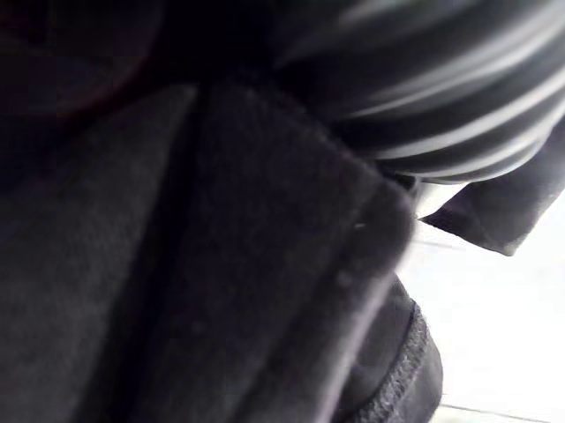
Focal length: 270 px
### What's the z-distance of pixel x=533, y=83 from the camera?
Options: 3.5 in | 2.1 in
2.1 in

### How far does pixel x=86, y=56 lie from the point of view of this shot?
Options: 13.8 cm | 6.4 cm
6.4 cm

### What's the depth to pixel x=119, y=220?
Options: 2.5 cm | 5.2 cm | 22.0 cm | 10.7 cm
5.2 cm

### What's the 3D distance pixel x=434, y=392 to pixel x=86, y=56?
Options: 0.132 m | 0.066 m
0.132 m

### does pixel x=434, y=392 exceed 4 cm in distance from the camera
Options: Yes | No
Yes

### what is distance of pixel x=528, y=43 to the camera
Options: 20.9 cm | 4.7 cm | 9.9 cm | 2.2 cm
4.7 cm

